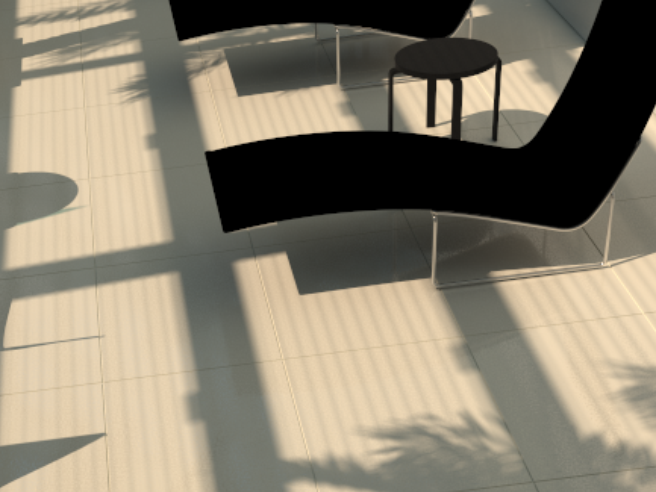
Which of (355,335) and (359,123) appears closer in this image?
(355,335)

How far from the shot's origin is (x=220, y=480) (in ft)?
17.2

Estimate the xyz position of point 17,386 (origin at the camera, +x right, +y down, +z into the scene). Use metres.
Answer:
(-1.40, 0.61, 5.95)

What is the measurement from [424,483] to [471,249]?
198 cm

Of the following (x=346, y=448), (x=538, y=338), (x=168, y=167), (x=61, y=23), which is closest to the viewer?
(x=346, y=448)

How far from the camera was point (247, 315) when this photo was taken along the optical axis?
6.44 metres

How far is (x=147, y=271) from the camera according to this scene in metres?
6.89

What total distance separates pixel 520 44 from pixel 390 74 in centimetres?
191

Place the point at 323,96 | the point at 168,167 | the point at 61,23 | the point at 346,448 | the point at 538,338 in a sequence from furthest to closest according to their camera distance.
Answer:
the point at 61,23, the point at 323,96, the point at 168,167, the point at 538,338, the point at 346,448

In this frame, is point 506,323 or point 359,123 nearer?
point 506,323

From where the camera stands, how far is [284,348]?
20.2ft

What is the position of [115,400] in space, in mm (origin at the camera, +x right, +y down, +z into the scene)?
(-926, 653, 5817)

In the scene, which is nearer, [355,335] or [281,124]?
[355,335]

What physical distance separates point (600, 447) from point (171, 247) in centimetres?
270

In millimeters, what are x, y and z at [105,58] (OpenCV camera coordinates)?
(-1565, -1277, 9770)

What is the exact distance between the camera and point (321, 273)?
22.2 feet

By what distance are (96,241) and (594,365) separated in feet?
9.12

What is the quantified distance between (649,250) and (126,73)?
13.5ft

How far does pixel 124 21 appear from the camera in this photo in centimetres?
1044

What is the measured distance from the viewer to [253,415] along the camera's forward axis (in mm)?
5663

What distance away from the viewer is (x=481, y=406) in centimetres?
566

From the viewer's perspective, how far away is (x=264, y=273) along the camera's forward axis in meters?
6.81

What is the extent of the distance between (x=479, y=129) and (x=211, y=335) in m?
2.63
